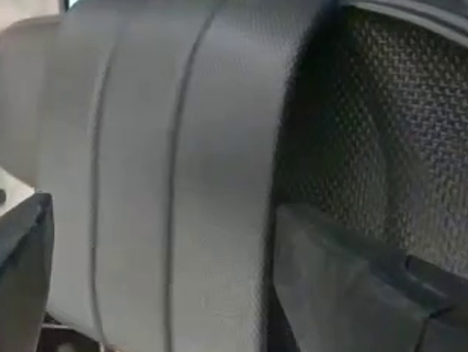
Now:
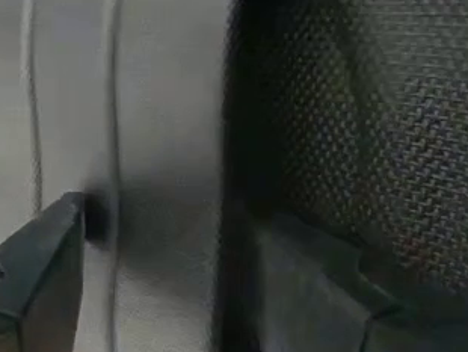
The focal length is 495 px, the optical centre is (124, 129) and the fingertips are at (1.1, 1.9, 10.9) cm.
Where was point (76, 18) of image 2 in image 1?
[146, 88]
